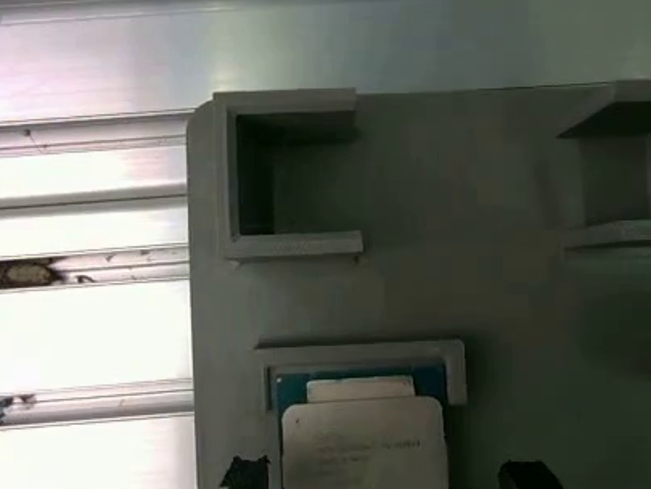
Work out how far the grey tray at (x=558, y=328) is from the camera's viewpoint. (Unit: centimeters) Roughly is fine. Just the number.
18
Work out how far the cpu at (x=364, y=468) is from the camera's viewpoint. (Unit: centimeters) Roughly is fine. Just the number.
17
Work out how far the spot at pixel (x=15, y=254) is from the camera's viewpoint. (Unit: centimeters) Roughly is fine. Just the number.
19
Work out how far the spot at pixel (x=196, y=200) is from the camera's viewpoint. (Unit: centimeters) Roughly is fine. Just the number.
19
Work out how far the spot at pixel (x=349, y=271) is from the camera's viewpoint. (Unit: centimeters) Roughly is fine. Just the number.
18
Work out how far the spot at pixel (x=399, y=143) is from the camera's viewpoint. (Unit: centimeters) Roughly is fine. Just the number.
18
